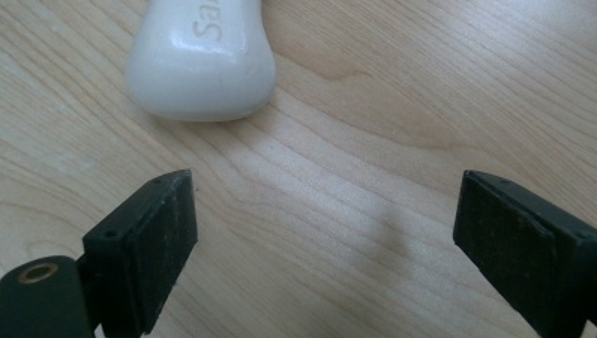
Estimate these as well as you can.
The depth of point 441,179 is 12.9 centimeters.
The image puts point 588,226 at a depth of 6.3 centimeters.
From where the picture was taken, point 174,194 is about 8.2 centimeters away.
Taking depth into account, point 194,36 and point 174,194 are 5.3 centimeters apart.
